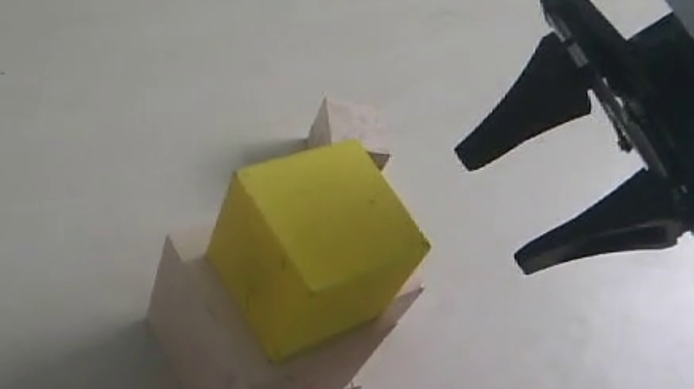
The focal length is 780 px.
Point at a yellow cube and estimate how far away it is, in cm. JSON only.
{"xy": [318, 243], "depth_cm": 29.0}
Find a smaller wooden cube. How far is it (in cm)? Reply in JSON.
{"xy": [342, 121], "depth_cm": 46.3}
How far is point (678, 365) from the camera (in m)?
0.514
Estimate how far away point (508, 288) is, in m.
0.496
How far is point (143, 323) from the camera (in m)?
0.396
